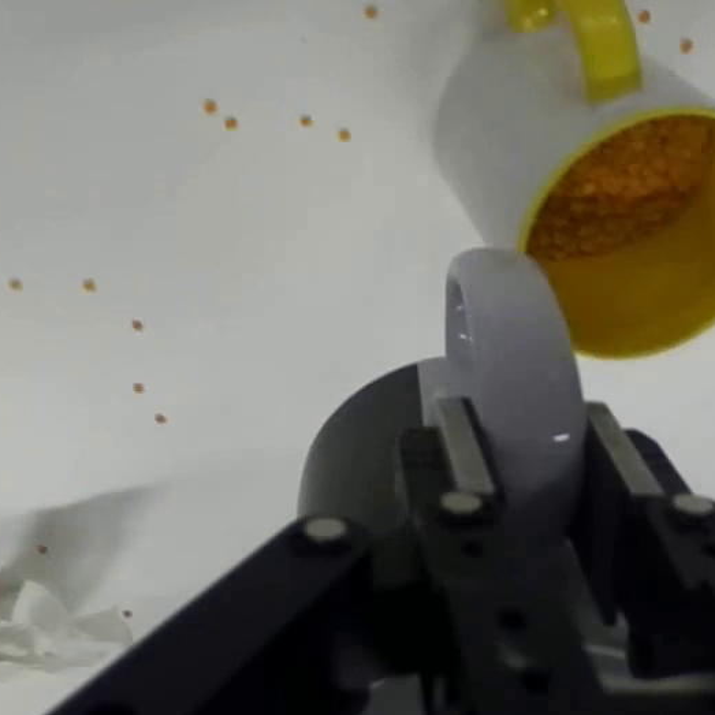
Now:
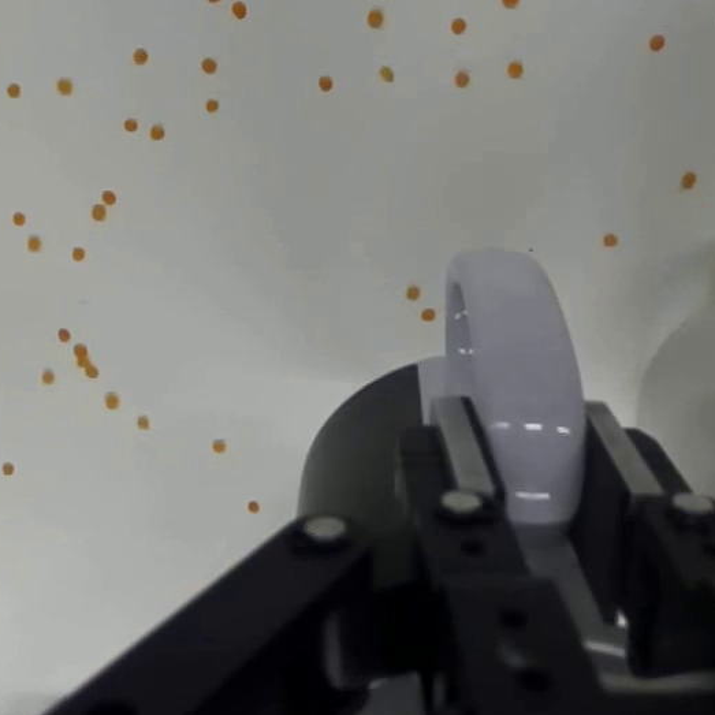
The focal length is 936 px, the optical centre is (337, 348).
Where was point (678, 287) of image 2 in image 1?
[444, 39]
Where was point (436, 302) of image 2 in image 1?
[236, 111]
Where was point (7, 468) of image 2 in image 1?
out of view
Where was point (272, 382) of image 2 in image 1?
[116, 218]
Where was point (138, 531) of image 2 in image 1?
[48, 370]
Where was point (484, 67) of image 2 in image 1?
out of view
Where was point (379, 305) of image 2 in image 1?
[186, 127]
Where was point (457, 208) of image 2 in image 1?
[226, 21]
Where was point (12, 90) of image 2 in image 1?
out of view
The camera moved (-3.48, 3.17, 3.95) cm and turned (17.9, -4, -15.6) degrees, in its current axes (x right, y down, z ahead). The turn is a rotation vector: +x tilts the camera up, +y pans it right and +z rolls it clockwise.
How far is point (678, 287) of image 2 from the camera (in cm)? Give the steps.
Same point in image 1: (444, 39)
Lens distortion: small
With the camera's turn undone = (444, 39) rotated by (-17.9, 4, 15.6) degrees = (542, 384)
Disparity in x = 542 - 678 = -136 px
Pixels from centre = 542 - 337 = 205 px
Depth = (focal length * move right - pixels from centre * move ahead) / disparity = (936 * (-3.48) - 205 * 3.95) / (-136) = (-3257.28 - 809.75) / (-136) = -4067.03 / (-136) = 29.9 cm
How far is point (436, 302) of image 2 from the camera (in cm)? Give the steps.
Same point in image 1: (236, 111)
Lens distortion: small
With the camera's turn undone = (236, 111) rotated by (-17.9, 4, 15.6) degrees = (330, 396)
Disparity in x = 330 - 436 = -106 px
Pixels from centre = 330 - 337 = -7 px
Depth = (focal length * move right - pixels from centre * move ahead) / disparity = (936 * (-3.48) - (-7) * 3.95) / (-106) = (-3257.28 - (-27.65)) / (-106) = -3229.63 / (-106) = 30.5 cm
